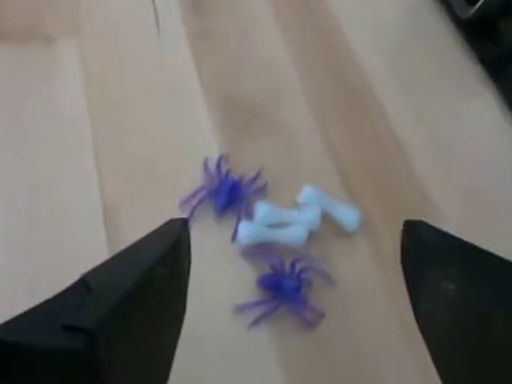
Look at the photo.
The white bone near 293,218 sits 0.173 metres from the camera.
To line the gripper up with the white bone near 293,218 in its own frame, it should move 0.004 metres to the right and 0.024 metres down.
